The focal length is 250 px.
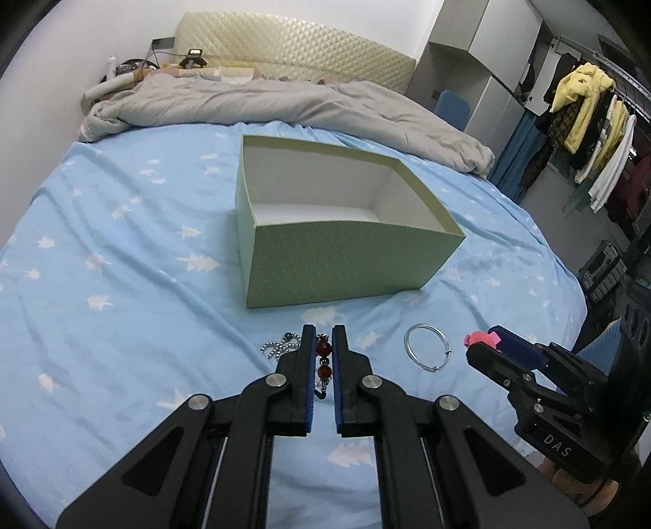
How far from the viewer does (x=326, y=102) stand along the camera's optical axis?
62.3 centimetres

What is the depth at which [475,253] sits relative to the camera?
443mm

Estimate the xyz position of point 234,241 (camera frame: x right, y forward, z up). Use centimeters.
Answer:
(-10.7, 29.0, 3.2)

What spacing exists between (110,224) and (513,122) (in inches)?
108.61

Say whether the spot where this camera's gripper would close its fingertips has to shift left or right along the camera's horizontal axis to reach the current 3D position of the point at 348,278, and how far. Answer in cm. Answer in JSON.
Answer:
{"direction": "right", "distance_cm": 2.7}

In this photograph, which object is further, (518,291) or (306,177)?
(518,291)

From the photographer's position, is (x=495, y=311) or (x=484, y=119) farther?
(x=484, y=119)

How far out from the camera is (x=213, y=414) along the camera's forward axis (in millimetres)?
62

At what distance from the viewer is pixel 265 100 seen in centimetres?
56.6

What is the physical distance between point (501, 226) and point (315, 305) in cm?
68.2

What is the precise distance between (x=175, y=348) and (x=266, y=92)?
71.0 cm

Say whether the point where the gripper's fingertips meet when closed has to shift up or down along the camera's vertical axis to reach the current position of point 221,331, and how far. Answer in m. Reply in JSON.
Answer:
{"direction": "down", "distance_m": 0.023}

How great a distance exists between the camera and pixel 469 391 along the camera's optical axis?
0.228m

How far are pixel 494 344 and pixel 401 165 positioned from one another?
0.951 feet

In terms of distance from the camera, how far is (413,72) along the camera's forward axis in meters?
1.436

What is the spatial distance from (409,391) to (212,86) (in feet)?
3.812

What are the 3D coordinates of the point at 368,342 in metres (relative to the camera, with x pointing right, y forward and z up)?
(0.047, 0.242, -0.074)

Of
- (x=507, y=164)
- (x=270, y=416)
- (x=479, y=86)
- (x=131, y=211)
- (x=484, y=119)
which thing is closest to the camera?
(x=270, y=416)

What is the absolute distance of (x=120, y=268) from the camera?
8.42 inches

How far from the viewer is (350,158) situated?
1.089 ft

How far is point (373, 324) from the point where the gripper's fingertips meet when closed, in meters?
0.140

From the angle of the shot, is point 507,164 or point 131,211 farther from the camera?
point 507,164

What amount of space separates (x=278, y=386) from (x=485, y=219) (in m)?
0.744

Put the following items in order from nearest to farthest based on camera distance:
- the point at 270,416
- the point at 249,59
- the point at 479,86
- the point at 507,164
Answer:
the point at 270,416
the point at 249,59
the point at 479,86
the point at 507,164

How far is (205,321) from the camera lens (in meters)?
0.212

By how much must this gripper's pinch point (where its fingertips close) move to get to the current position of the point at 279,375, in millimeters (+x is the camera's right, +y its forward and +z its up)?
(-14, -52, -1)

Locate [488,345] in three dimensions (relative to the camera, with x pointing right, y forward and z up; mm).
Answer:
(109, 132, -51)
